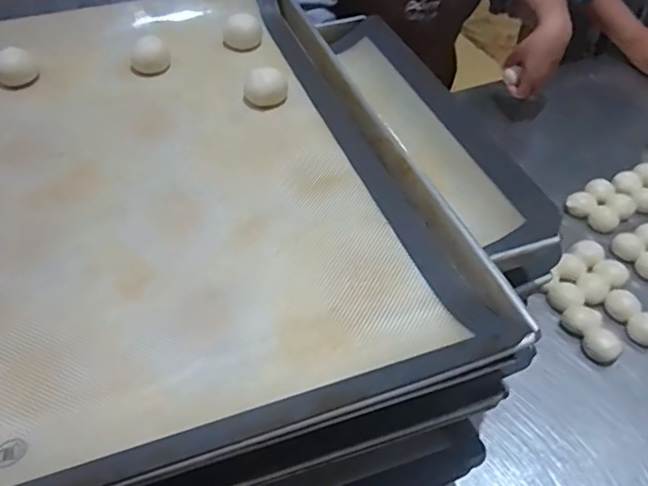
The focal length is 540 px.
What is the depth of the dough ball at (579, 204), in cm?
85.9
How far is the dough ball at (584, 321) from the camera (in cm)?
71.8
